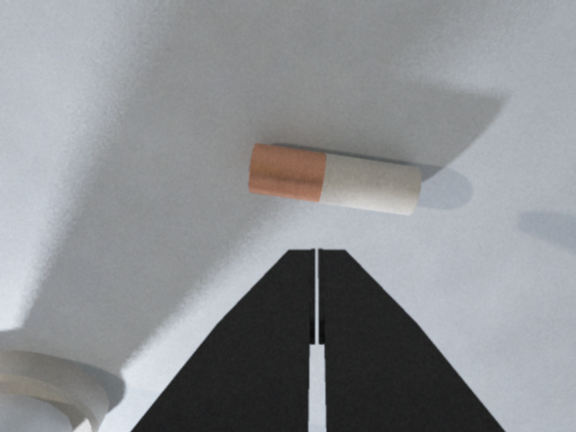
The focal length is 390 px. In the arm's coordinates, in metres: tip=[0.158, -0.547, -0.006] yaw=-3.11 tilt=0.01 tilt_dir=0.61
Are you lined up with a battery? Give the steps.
Battery: pixel (333, 179)
Spot straight below the gripper: (317, 186)
Error right in the picture ≈ 0.007 m
Error up in the picture ≈ 0.002 m
Picture right, in the arm's axes = (cos(yaw), sin(yaw)) = (cos(-3.11), sin(-3.11)) = (-1.000, -0.032)
Picture up, in the arm's axes = (-sin(yaw), cos(yaw)) = (0.032, -1.000)
Move = error right × picture right + error up × picture up = 0.007 × (-1.000, -0.032) + 0.002 × (0.032, -1.000) = (-0.007, -0.002) m
New position = tip + move = (0.158, -0.547) + (-0.007, -0.002) = (0.151, -0.549) m
Length of the move = √((-0.007)² + (-0.002)²) = 0.007 m
Lined up (within 0.02 m)? 0.007 < 0.02, so yes
